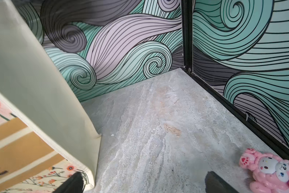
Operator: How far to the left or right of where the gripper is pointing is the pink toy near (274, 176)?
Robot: Right: 19 cm.
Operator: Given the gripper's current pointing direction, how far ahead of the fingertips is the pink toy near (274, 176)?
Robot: 5 cm.
